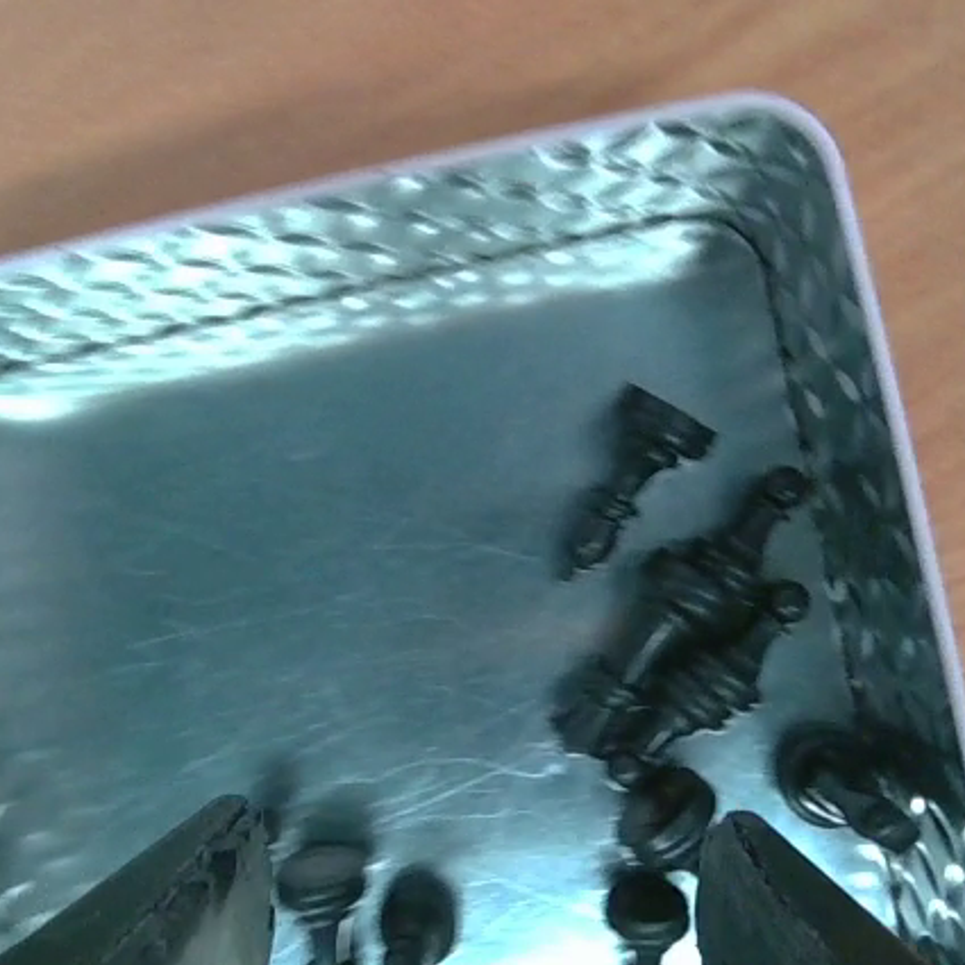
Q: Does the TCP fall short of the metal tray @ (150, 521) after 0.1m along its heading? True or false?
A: false
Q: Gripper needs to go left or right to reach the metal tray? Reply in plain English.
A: The metal tray lies to the gripper's left.
